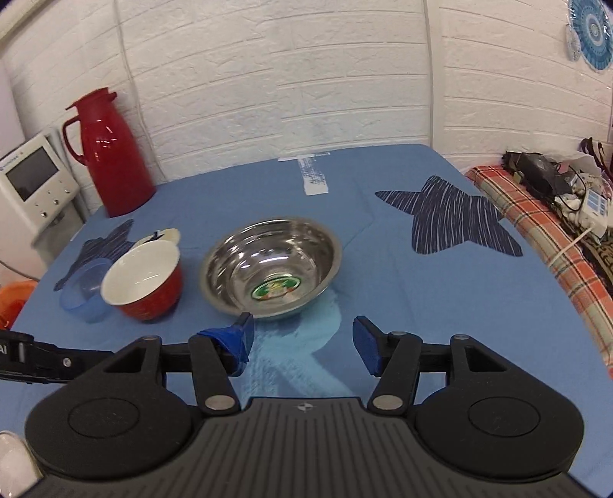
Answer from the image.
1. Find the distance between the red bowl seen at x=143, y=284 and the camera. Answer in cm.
I'd estimate 32.5cm.
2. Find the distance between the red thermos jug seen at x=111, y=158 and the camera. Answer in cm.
I'd estimate 49.0cm.
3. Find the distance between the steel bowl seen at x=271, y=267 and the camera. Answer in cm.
I'd estimate 31.8cm.
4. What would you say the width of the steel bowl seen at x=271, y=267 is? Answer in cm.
14.1cm
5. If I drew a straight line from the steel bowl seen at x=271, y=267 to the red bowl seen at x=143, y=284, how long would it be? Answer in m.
About 0.173m, straight-line.
